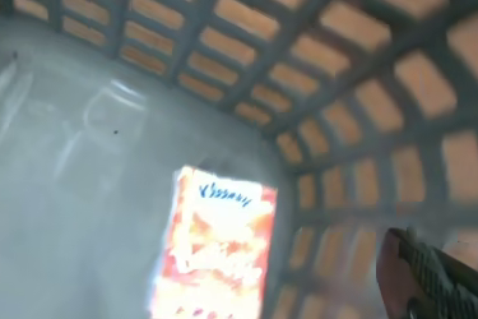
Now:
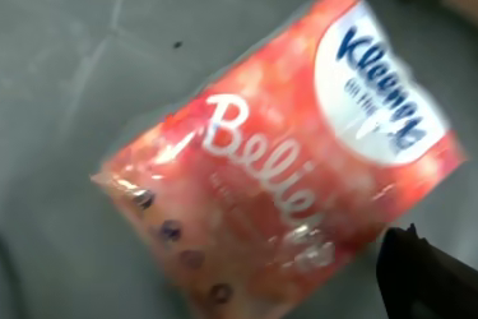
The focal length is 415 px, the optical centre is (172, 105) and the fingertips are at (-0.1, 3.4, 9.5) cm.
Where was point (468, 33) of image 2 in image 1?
[251, 126]
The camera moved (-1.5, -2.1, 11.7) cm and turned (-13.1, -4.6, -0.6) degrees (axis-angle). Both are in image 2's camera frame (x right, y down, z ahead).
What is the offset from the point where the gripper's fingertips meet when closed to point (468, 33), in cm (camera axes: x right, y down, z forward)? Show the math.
In image 1: (251, 126)
Lens distortion: small
With the camera's turn undone = (251, 126) rotated by (13.1, 4.6, 0.6) degrees = (288, 31)
Shift in x = 288 − 468 = -180 px
Pixels from centre = 288 − 172 = 116 px
Depth = (focal length × move right − pixels from centre × move ahead) / shift = (415 × (-1.5) − 116 × 11.7) / (-180) = (-622.5 − 1357.2) / (-180) = -1979.7 / (-180) = 11.0 cm
Right of the camera ≈ 8.0 cm
Down from the camera ≈ -1.9 cm
Offset = (right, down, depth) − fingertips = (8.0, -1.9, 11.0) − (-0.1, 3.4, 9.5) = (8.1, -5.3, 1.5) cm
Between the fingers? no
